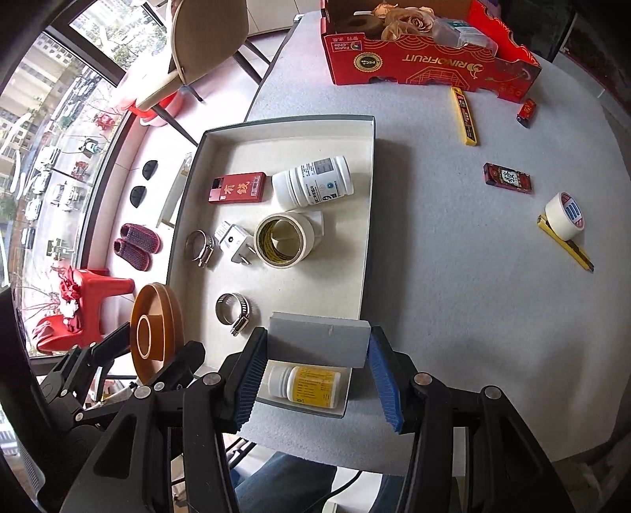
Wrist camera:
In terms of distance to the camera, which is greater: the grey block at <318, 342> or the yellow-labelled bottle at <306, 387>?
The yellow-labelled bottle

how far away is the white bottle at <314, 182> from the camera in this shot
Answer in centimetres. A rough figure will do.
20 centimetres

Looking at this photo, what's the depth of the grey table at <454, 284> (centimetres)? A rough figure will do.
21 centimetres

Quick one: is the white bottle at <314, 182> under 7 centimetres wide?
Yep

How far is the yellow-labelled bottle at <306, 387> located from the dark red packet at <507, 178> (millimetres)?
299 millimetres

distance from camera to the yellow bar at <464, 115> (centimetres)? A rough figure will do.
21 centimetres

